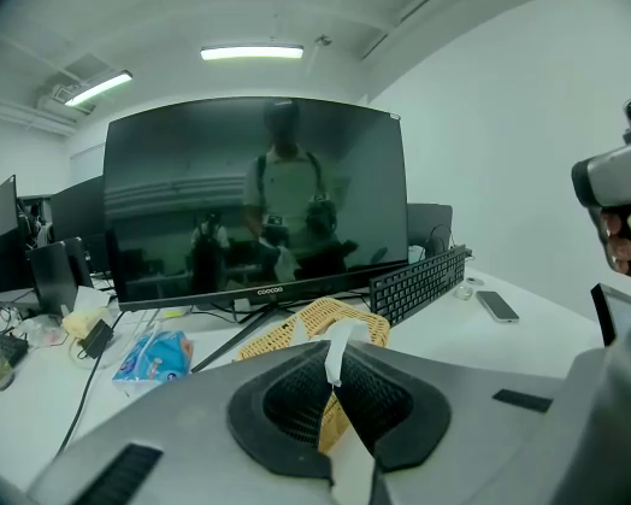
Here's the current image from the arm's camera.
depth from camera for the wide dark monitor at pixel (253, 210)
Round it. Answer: 0.30 m
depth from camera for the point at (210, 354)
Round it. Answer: 0.30 m
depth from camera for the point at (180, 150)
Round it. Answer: 0.25 m
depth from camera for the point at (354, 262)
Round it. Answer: 0.36 m
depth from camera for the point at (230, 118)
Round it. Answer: 0.26 m
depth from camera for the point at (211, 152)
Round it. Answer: 0.26 m
